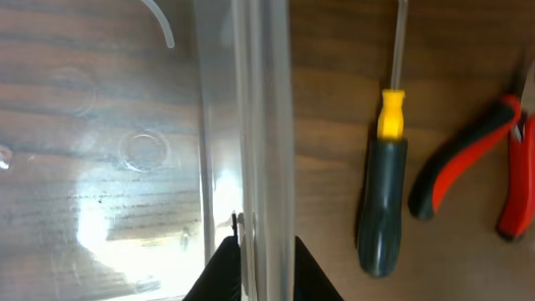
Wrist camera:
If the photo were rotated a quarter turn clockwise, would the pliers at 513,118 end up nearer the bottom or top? Bottom
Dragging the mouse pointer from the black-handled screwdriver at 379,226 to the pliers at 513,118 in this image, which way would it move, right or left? Right
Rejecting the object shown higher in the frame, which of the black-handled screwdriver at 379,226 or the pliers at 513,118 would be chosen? The black-handled screwdriver
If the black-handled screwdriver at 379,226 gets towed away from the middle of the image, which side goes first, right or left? Right
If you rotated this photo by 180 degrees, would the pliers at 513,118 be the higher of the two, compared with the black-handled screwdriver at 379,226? No
